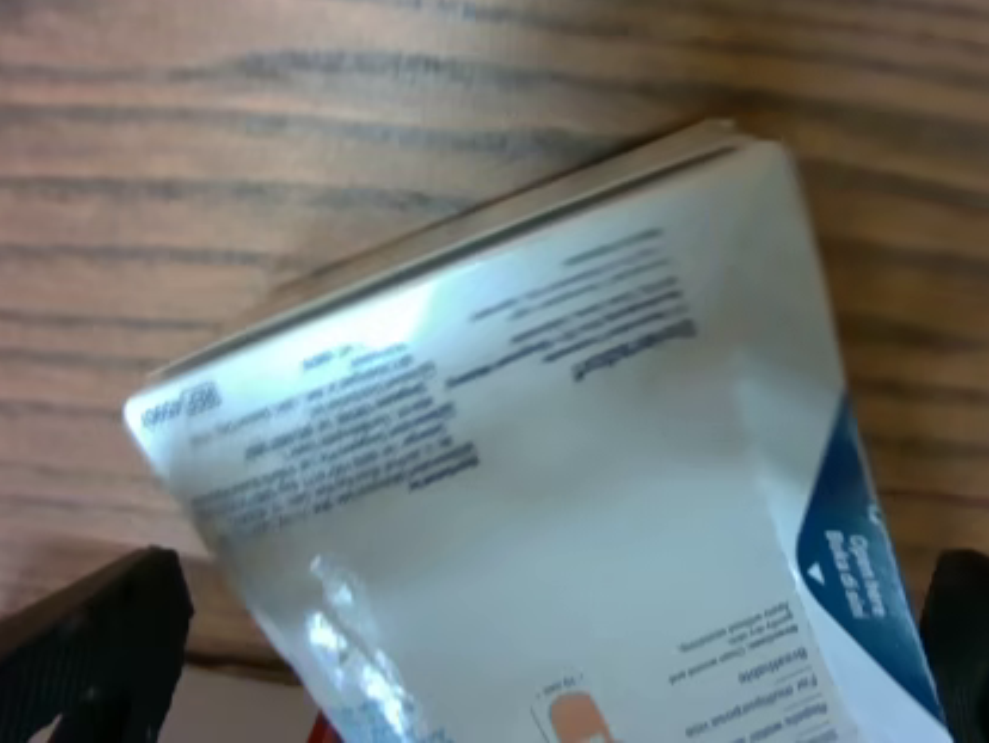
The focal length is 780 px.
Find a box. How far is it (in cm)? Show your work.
Position in the image: (507, 459)
Opposite edges: (240, 588), (854, 424)
Span in pixels = √((854 − 240)² + (588 − 424)²) = 636 px
Real span ≈ 7.1 cm
Distance = focal length × real span ÷ span in pixels = 780 × 7.1 ÷ 636 = 8.7 cm
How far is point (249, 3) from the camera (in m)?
0.110
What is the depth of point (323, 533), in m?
0.086
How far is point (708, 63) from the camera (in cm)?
10.9
